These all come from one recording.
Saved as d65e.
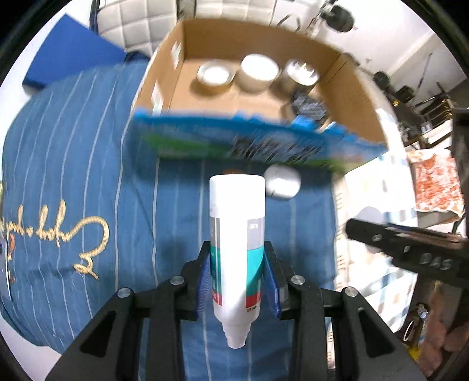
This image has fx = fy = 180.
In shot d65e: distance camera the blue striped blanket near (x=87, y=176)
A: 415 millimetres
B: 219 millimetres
B
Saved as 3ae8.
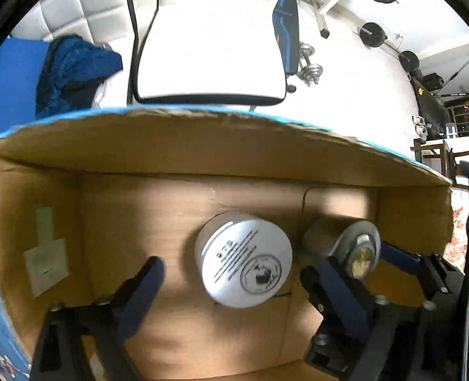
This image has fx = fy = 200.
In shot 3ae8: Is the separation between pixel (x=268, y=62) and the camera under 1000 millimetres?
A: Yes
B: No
A
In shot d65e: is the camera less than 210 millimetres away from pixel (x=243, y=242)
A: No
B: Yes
B
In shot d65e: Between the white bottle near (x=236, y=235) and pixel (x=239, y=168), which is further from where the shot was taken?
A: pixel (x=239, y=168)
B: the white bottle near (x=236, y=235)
A
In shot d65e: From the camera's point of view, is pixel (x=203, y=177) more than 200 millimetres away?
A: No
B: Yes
B
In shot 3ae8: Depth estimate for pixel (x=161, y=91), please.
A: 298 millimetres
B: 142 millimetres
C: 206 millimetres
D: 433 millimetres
D
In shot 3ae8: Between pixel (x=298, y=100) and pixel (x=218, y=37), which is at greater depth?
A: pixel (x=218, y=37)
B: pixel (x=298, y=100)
B
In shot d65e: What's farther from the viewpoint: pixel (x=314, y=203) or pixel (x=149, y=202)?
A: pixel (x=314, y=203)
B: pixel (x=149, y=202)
A
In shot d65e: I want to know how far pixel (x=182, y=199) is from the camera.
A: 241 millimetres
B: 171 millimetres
A
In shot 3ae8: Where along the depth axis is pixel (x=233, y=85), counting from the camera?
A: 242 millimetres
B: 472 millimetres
B
